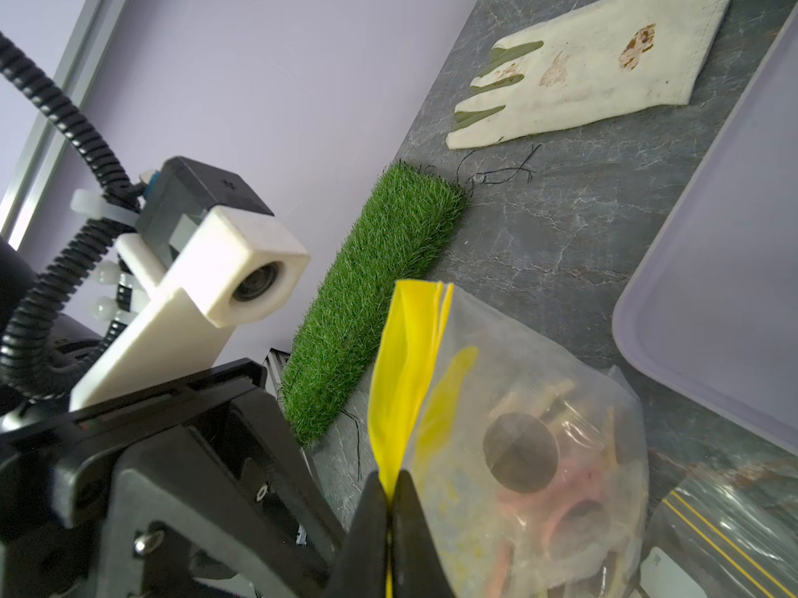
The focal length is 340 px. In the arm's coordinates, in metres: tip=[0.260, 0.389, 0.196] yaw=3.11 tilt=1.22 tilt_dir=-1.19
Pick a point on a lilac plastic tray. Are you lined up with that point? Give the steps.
Lilac plastic tray: pixel (745, 309)
Where the gripper would land if lowered vertically: (618, 518)
Error right in the picture: about 0.092 m
Error up in the picture: about 0.089 m
Picture right, in the arm's axes = (cos(yaw), sin(yaw)) = (cos(3.11), sin(3.11)) = (-1.000, 0.032)
Picture up, in the arm's axes = (-sin(yaw), cos(yaw)) = (-0.032, -1.000)
Move = error right * picture right + error up * picture up = 0.092 * (-1.000, 0.032) + 0.089 * (-0.032, -1.000) = (-0.095, -0.086) m
Target = tip + move = (0.260, 0.389) + (-0.095, -0.086) = (0.165, 0.303) m
Length of the move = sqrt((-0.095)^2 + (-0.086)^2) = 0.128 m
Lined up (within 0.02 m)? 0.128 >= 0.02, so no
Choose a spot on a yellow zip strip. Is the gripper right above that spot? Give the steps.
Yellow zip strip: pixel (785, 590)
Where the gripper would land if lowered vertically: (618, 518)
Error right in the picture: about 0.056 m
Error up in the picture: about -0.026 m
Picture right, in the arm's axes = (cos(yaw), sin(yaw)) = (cos(3.11), sin(3.11)) = (-1.000, 0.032)
Picture up, in the arm's axes = (-sin(yaw), cos(yaw)) = (-0.032, -1.000)
Move = error right * picture right + error up * picture up = 0.056 * (-1.000, 0.032) + (-0.026) * (-0.032, -1.000) = (-0.055, 0.028) m
Target = tip + move = (0.260, 0.389) + (-0.055, 0.028) = (0.205, 0.417) m
Length of the move = sqrt((-0.055)^2 + 0.028^2) = 0.062 m
Lined up (within 0.02 m)? 0.062 >= 0.02, so no
